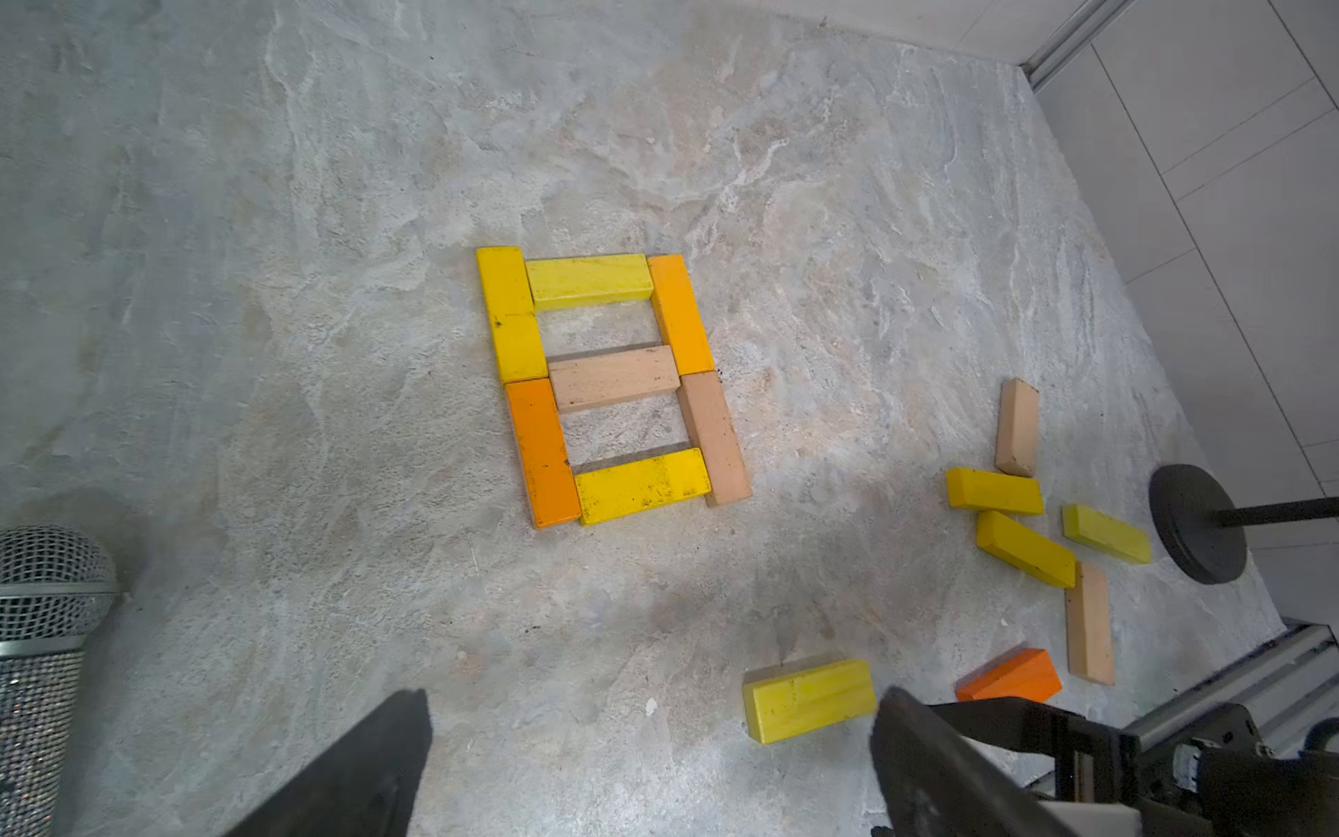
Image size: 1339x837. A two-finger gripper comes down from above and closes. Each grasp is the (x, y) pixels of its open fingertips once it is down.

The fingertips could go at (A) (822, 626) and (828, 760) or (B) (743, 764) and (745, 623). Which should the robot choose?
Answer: A

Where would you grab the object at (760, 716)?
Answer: [[797, 649], [815, 744]]

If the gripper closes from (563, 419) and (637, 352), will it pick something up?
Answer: No

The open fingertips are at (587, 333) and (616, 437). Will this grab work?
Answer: Yes

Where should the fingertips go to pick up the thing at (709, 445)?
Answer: [[592, 330], [623, 437]]

